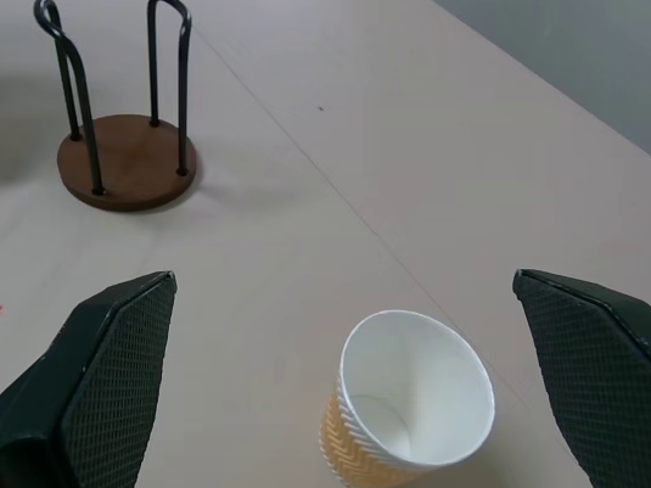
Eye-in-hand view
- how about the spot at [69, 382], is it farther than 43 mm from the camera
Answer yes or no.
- yes
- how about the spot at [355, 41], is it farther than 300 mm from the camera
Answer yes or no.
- yes
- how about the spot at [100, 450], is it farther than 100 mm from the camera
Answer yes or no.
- no
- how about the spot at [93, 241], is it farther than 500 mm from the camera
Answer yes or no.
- no
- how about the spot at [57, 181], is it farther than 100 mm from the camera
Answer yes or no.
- yes
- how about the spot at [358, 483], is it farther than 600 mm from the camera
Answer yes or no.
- no
